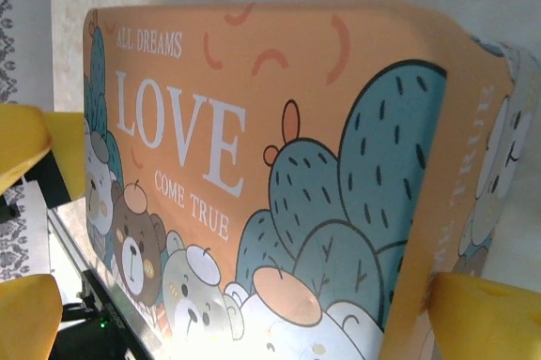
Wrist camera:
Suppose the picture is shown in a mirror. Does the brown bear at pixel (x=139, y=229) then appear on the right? yes
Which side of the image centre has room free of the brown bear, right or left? right
